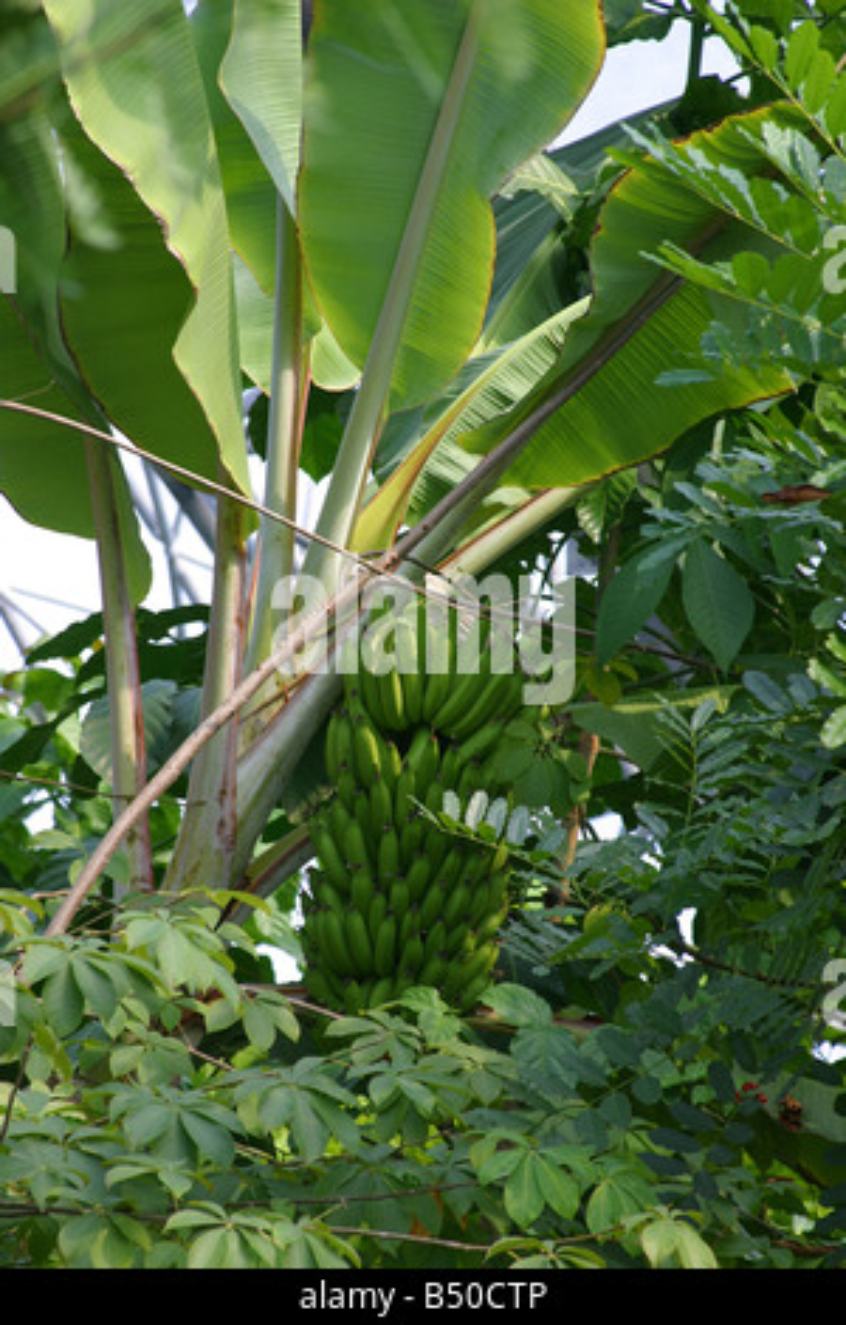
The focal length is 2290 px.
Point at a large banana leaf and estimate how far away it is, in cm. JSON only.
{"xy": [638, 336], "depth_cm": 452.0}
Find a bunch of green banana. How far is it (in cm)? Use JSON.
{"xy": [401, 849], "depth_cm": 417.5}
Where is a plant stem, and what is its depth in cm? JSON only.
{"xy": [280, 435], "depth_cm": 475.2}
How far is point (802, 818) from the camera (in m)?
3.214
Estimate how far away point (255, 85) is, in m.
4.761
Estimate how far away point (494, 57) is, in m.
4.470
